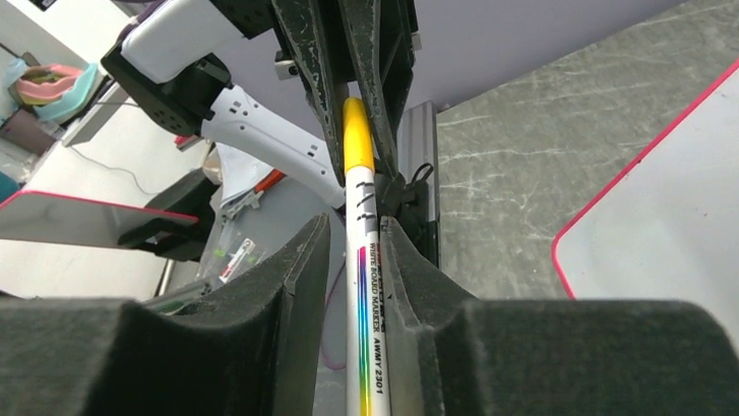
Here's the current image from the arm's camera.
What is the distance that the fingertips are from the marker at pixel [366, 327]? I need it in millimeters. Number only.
42
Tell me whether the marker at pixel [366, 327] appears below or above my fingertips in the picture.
below
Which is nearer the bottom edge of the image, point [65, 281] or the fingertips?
point [65, 281]
